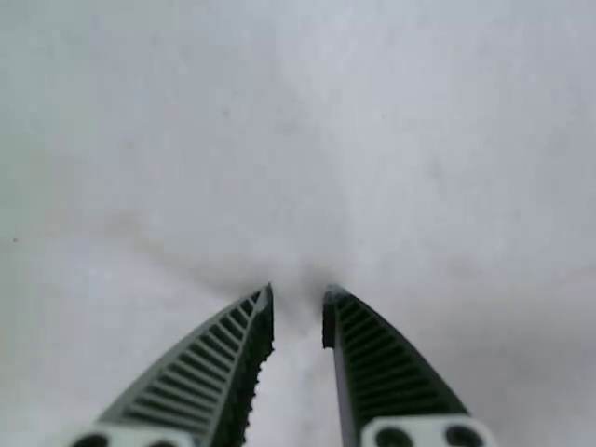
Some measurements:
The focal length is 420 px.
[INFO] real distance the spot at pixel (61, 376) to the spot at pixel (499, 432) (centimetres): 15.1
[INFO] the spot at pixel (134, 76) camera depth (centimetres): 10.9
[INFO] depth of the spot at pixel (8, 428) (centimetres): 14.6
[INFO] the spot at pixel (247, 282) depth estimate (centimetres): 12.9
[INFO] measured depth of the spot at pixel (536, 412) (centimetres): 14.5
